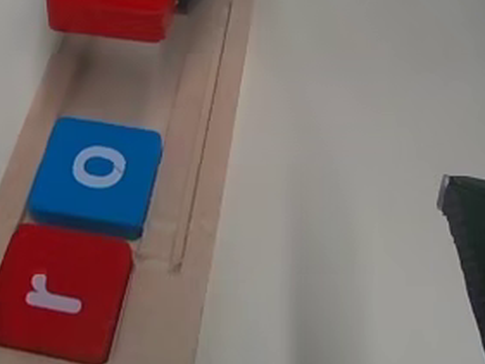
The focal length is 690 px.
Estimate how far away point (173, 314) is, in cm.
16.3
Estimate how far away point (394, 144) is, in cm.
19.6
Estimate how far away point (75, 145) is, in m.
0.186
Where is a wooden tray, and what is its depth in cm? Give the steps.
Location: (178, 85)
Edges: (16, 148), (222, 183)
Apparent size = √((222 − 16)² + (183 − 148)²) = 209 px
Actual size ≈ 5.9 cm
Depth = focal length × actual size / apparent size = 690 × 5.9 / 209 = 19.5 cm
